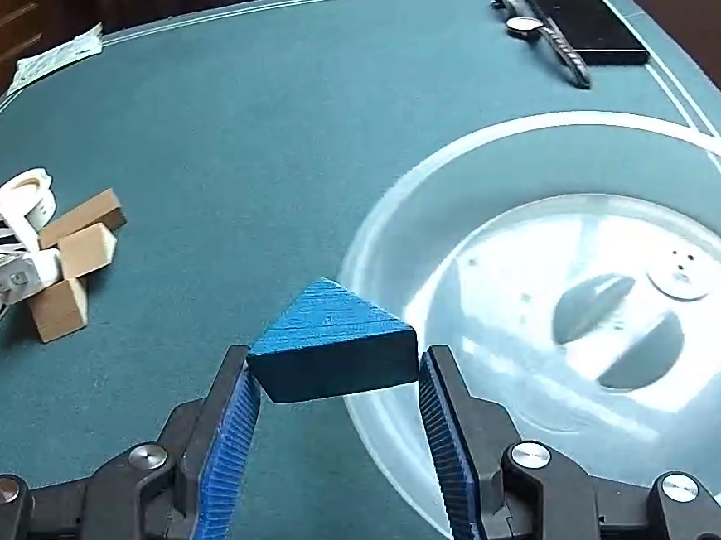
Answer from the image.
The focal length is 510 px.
**Question:** To move the view from the black phone at [591, 26] over to the blue triangular block at [333, 344], should the camera pan right or left?
**Answer:** left

**Question:** If motion from the black phone at [591, 26]'s position to the blue triangular block at [333, 344]'s position continued one more equal step, would it end up to the right or left of the blue triangular block at [333, 344]?
**Answer:** left

**Question:** Lowering the maximum range of a depth filter until one of the blue triangular block at [333, 344] or the black phone at [591, 26] is dropped, which goes first?
**Answer:** the black phone

